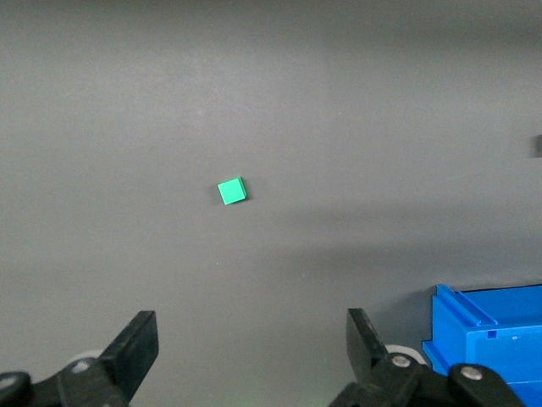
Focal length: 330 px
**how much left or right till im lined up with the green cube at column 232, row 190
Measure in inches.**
Should be 2.4in left.

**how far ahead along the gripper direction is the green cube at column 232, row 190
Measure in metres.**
It's 0.396m.

